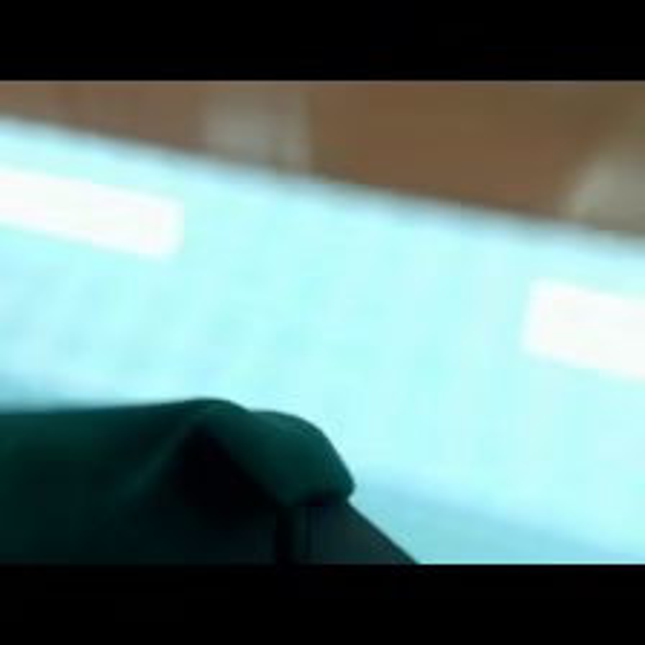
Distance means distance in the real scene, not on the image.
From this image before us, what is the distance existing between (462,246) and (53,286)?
44.1cm

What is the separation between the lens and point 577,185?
63.8 cm

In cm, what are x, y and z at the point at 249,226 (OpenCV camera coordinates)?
(-3.5, -14.8, 73.5)

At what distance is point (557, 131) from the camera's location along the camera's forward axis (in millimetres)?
598

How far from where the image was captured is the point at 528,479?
1.943 feet

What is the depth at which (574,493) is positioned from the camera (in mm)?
584

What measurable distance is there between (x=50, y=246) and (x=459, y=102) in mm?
452

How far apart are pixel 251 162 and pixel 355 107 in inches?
6.19

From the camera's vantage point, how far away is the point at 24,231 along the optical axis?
0.746m

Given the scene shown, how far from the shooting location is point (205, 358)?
661 mm

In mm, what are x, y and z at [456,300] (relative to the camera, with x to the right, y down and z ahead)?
(181, -60, 680)

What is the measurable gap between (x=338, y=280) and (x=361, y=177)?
12.3 cm

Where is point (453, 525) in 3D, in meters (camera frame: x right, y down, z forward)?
(0.151, 0.145, 0.576)

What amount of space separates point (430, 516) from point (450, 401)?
0.376 ft

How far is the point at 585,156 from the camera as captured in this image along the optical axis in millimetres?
609

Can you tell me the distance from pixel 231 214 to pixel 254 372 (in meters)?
0.201

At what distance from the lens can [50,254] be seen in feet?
2.391

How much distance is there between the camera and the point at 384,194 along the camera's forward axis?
2.399 feet
